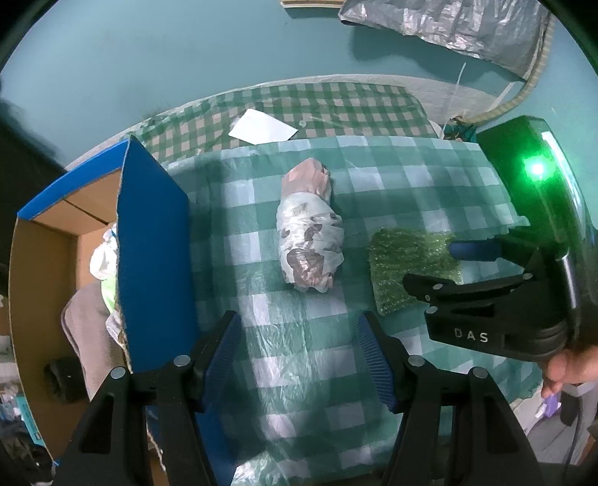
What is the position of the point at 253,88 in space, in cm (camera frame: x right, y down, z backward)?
(-15.1, -51.4, -64.3)

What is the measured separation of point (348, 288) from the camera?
0.21 meters

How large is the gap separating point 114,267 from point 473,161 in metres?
0.46

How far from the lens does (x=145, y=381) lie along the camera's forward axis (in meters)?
0.06

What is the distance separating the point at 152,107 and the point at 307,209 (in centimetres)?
78.2

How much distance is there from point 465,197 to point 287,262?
0.786ft

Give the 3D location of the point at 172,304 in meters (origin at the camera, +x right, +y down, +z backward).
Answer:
(-0.096, 0.046, -0.153)

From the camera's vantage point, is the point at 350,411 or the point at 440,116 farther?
the point at 440,116

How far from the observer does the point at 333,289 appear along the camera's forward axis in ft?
0.68

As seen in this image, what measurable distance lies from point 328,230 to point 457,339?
0.12 m

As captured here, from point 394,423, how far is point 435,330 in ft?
0.49

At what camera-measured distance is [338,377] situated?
18.6 centimetres

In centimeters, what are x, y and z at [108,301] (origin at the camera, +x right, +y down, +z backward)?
(-19.4, 5.7, -17.3)

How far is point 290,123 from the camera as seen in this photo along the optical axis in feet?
2.12

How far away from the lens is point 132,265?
112 millimetres

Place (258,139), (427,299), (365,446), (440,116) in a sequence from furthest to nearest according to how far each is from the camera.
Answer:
(440,116), (258,139), (365,446), (427,299)

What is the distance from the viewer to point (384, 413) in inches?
6.85

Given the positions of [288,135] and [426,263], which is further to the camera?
[288,135]

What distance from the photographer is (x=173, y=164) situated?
0.24m

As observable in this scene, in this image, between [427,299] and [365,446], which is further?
[365,446]

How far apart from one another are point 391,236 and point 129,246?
0.20 meters

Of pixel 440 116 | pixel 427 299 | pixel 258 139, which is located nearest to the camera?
pixel 427 299

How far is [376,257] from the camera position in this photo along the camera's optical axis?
21.0 centimetres
